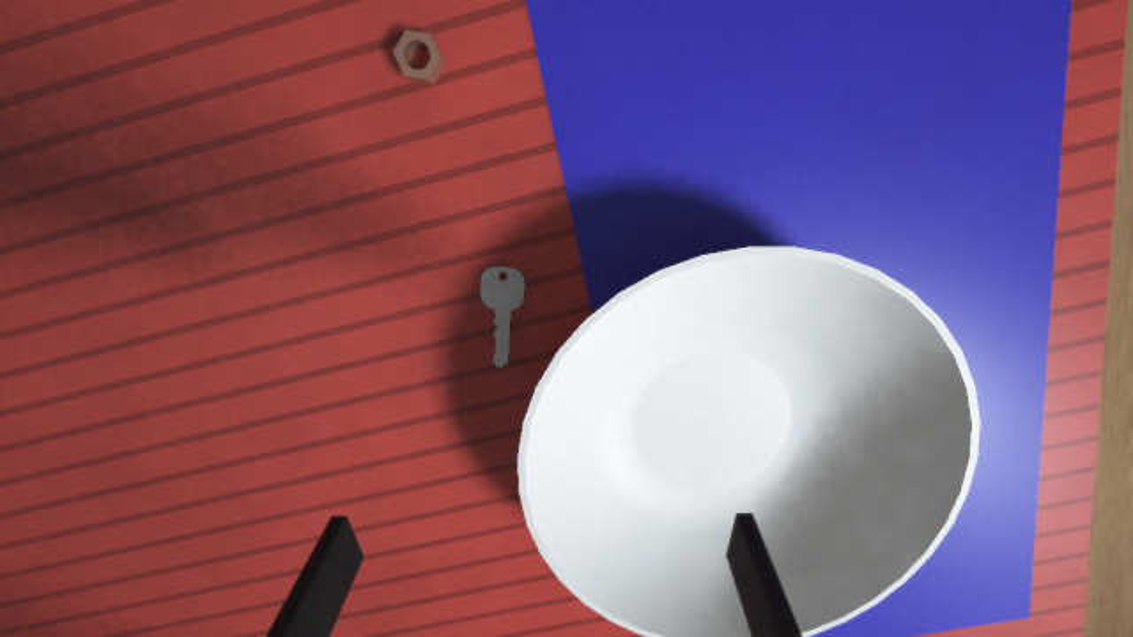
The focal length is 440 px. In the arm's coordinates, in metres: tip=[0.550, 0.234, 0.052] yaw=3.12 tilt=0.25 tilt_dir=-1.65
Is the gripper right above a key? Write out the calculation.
Key: pixel (503, 305)
Spot straight below the gripper: (553, 395)
Offset right in the image ~ -0.024 m
Offset up in the image ~ 0.030 m
Image right, in the arm's axes = (cos(yaw), sin(yaw)) = (cos(3.12), sin(3.12)) = (-1.000, 0.022)
Image up, in the arm's axes = (-sin(yaw), cos(yaw)) = (-0.022, -1.000)
Move = offset right * image right + offset up * image up = -0.024 * (-1.000, 0.022) + 0.030 * (-0.022, -1.000) = (0.023, -0.031) m
Goal = tip + move = (0.550, 0.234) + (0.023, -0.031) = (0.573, 0.203) m
Distance to move = sqrt(0.023**2 + (-0.031)**2) = 0.039 m
Lined up (within 0.02 m)? 0.039 >= 0.02, so no
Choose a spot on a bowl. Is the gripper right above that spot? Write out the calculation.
Bowl: pixel (747, 425)
Spot straight below the gripper: (553, 395)
Offset right in the image ~ 0.093 m
Offset up in the image ~ -0.032 m
Image right, in the arm's axes = (cos(yaw), sin(yaw)) = (cos(3.12), sin(3.12)) = (-1.000, 0.022)
Image up, in the arm's axes = (-sin(yaw), cos(yaw)) = (-0.022, -1.000)
Move = offset right * image right + offset up * image up = 0.093 * (-1.000, 0.022) + (-0.032) * (-0.022, -1.000) = (-0.092, 0.034) m
Goal = tip + move = (0.550, 0.234) + (-0.092, 0.034) = (0.458, 0.268) m
Distance to move = sqrt((-0.092)**2 + 0.034**2) = 0.098 m
Lined up (within 0.02 m)? 0.098 >= 0.02, so no
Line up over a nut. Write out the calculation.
Nut: pixel (409, 48)
Spot straight below the gripper: (553, 395)
Offset right in the image ~ -0.054 m
Offset up in the image ~ 0.136 m
Image right, in the arm's axes = (cos(yaw), sin(yaw)) = (cos(3.12), sin(3.12)) = (-1.000, 0.022)
Image up, in the arm's axes = (-sin(yaw), cos(yaw)) = (-0.022, -1.000)
Move = offset right * image right + offset up * image up = -0.054 * (-1.000, 0.022) + 0.136 * (-0.022, -1.000) = (0.051, -0.137) m
Goal = tip + move = (0.550, 0.234) + (0.051, -0.137) = (0.601, 0.097) m
Distance to move = sqrt(0.051**2 + (-0.137)**2) = 0.146 m
Lined up before the move (within 0.02 m)? 0.146 >= 0.02, so no
